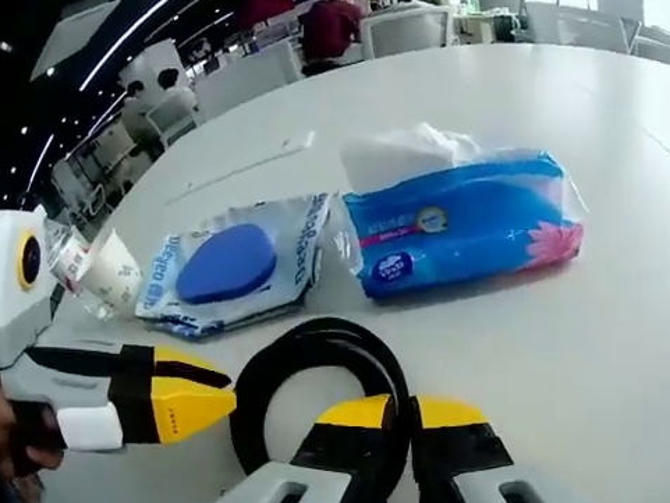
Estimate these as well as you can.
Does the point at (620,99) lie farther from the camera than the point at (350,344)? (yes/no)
yes
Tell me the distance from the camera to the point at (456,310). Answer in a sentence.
Its depth is about 16.4 cm.
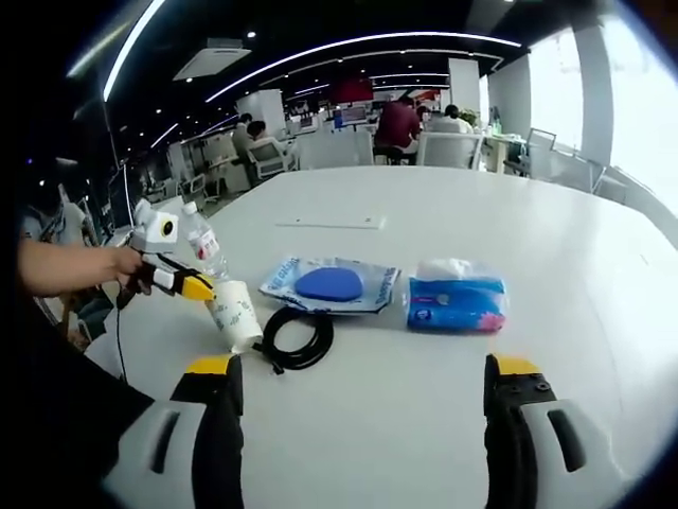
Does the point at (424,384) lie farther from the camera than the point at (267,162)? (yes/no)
no
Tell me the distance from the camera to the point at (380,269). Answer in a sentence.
Its depth is about 38.5 cm.
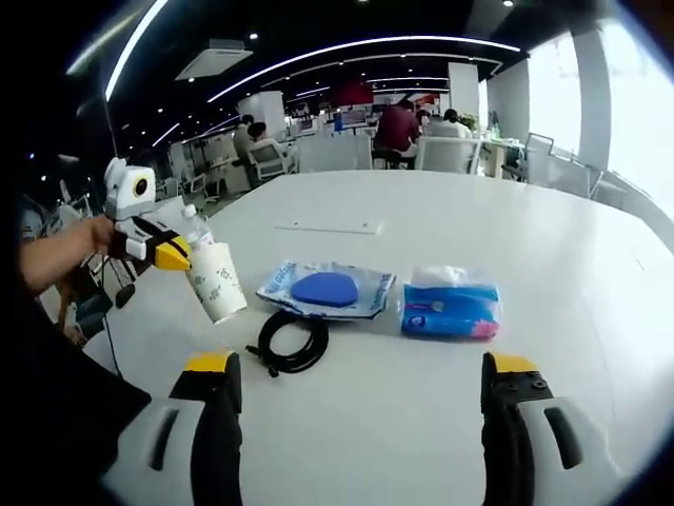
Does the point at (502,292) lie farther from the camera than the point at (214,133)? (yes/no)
no
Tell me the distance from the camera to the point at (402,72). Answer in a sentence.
Its depth is about 393.2 cm.
